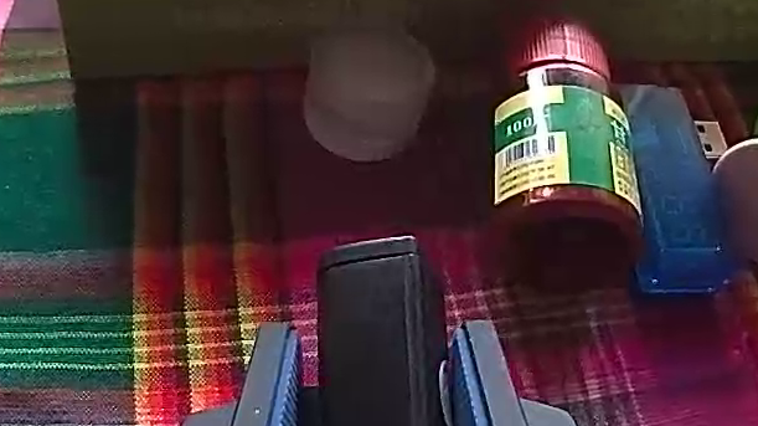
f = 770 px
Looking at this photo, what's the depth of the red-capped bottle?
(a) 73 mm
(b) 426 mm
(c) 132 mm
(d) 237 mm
c

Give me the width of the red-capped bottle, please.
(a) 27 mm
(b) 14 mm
a

